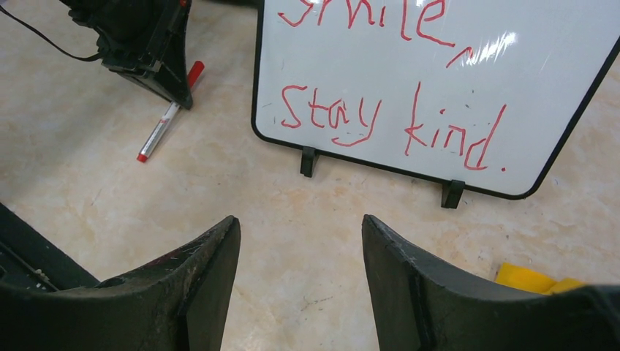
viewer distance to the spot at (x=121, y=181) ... 0.349 meters.
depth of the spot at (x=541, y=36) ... 0.251 meters.
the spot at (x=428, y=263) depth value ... 0.092 meters.
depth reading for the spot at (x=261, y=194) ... 0.346 meters.
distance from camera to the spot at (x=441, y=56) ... 0.274 meters.
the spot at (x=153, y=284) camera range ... 0.071 meters.
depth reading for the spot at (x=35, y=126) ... 0.378 meters.
